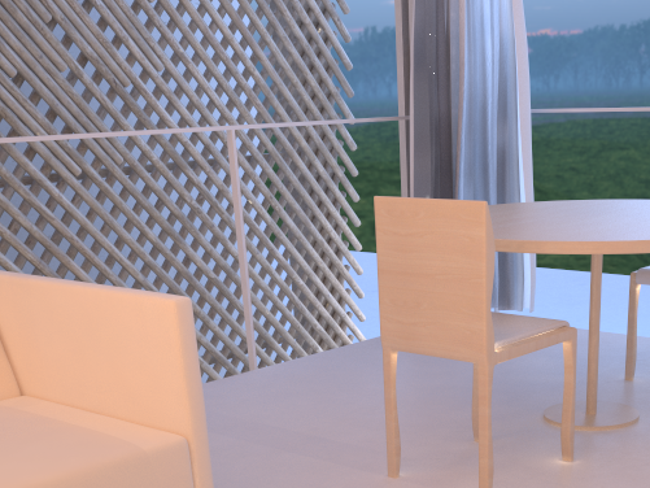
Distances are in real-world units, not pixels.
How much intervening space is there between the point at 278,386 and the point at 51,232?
338 cm

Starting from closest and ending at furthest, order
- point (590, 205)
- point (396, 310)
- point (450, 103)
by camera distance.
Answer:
1. point (396, 310)
2. point (590, 205)
3. point (450, 103)

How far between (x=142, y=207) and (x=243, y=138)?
610 mm

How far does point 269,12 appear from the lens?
4.85 meters

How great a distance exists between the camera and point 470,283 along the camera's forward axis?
1.46 meters

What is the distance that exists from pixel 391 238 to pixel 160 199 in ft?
9.63

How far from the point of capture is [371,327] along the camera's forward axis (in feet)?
32.6

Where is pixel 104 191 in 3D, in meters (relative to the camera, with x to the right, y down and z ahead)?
(-0.78, -0.15, 4.17)

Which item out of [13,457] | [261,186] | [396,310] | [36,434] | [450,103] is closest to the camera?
[13,457]

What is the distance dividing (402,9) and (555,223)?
3.57 feet

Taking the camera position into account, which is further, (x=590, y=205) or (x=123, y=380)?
(x=590, y=205)

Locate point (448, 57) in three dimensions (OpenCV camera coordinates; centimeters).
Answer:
(29, -40, 265)

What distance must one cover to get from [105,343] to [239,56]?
11.7 ft

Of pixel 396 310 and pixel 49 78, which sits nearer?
pixel 396 310

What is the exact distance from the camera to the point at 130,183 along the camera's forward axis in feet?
14.0

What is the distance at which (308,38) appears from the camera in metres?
5.19

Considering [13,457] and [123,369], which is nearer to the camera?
[13,457]

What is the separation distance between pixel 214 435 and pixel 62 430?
70cm

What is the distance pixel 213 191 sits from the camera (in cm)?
605

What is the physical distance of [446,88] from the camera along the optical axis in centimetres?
261

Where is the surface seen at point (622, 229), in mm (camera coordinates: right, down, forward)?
(448, -22, 1663)

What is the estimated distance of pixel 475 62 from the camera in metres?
2.61

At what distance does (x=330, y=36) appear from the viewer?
5.17 m
